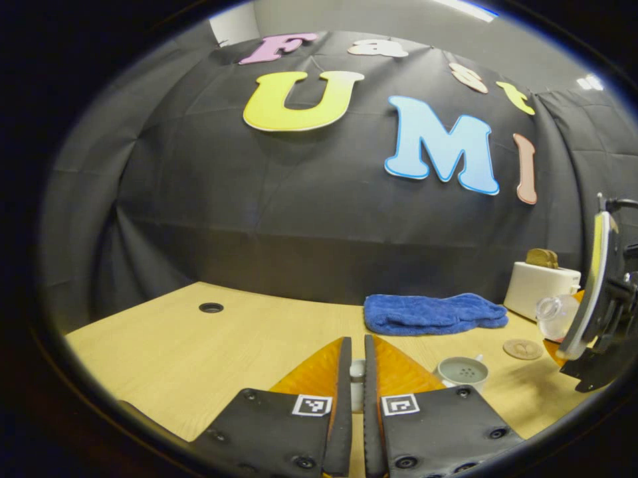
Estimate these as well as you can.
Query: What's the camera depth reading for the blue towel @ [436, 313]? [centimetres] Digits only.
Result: 40.4
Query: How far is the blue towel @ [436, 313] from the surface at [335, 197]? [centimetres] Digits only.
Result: 41.1
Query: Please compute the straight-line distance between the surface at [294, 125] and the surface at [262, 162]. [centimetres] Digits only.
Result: 14.9
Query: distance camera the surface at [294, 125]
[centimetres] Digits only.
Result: 52.2
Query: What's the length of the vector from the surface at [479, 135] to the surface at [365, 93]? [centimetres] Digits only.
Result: 41.4
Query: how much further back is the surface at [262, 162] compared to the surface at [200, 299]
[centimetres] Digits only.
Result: 8.4
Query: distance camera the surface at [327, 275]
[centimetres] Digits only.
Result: 55.2
